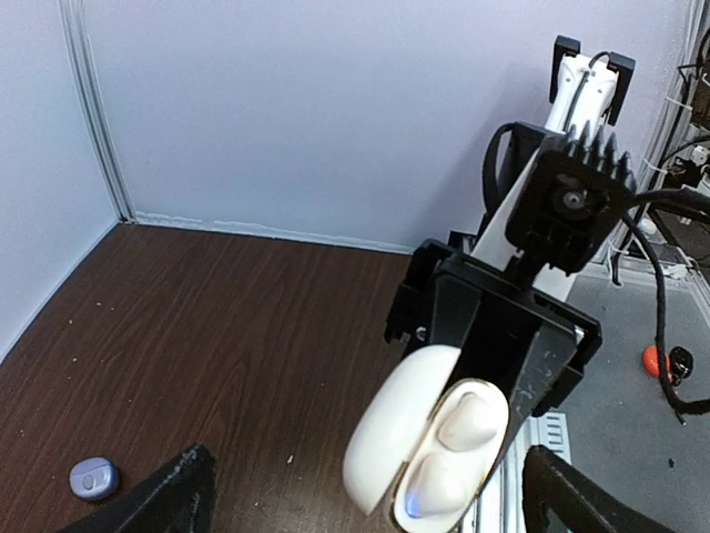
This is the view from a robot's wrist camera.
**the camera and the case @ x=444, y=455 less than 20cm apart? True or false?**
true

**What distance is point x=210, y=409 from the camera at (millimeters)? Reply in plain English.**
The z-distance from the camera to point x=210, y=409 is 397mm.

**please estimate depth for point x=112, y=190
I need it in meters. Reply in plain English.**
Seen from the camera, point x=112, y=190 lies at a depth of 0.677m.

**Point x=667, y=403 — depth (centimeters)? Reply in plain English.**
The range from the camera to point x=667, y=403 is 38.6cm.

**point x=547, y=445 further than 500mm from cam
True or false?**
false

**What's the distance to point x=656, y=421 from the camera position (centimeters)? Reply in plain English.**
In camera coordinates, point x=656, y=421 has a depth of 37.0cm.

